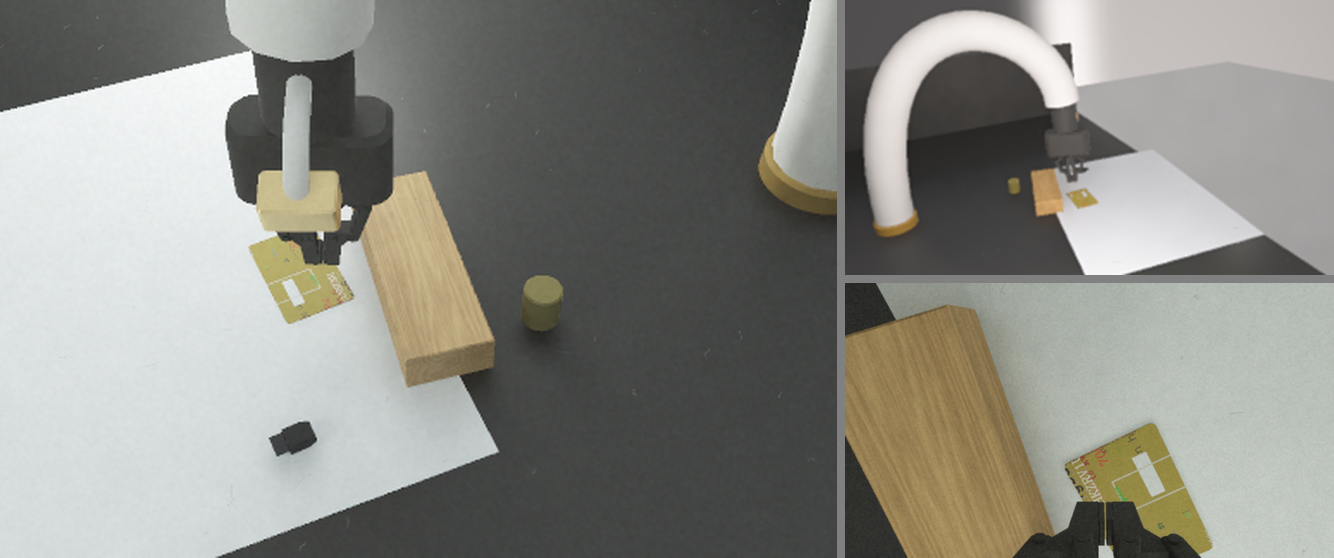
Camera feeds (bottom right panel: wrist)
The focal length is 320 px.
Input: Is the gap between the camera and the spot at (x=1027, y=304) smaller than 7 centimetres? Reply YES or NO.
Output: NO
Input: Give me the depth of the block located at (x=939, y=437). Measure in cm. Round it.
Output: 14 centimetres or so.
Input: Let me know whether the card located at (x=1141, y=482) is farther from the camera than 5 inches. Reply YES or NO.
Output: YES
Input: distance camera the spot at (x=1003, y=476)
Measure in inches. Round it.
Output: The depth is 6 inches.
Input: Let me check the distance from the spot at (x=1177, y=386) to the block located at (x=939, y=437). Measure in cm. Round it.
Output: Roughly 11 centimetres in a straight line.
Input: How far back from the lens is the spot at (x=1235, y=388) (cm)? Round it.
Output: About 16 centimetres.
